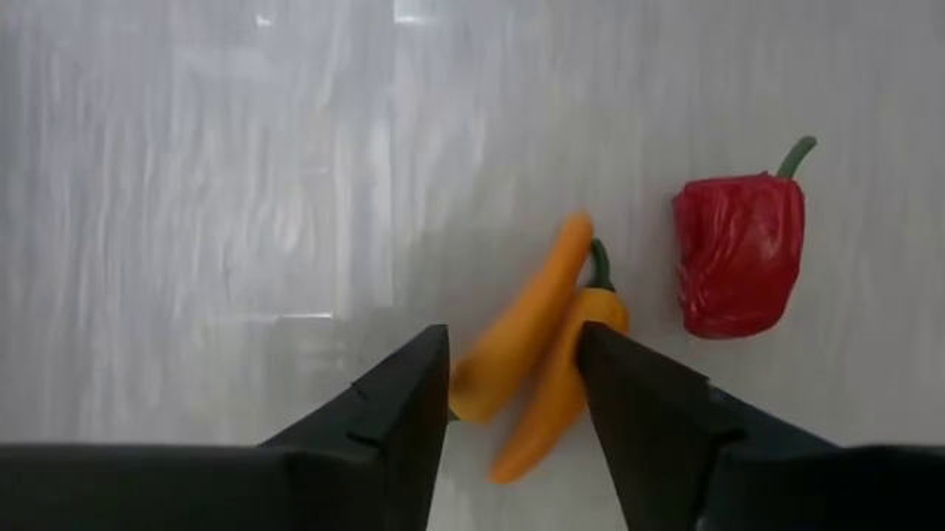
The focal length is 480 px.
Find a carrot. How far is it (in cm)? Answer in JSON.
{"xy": [490, 369], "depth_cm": 9.9}
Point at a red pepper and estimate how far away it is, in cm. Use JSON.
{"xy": [736, 213], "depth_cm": 9.4}
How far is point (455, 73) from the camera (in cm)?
11.3
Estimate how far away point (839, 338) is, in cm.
11.5
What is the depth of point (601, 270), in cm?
11.3
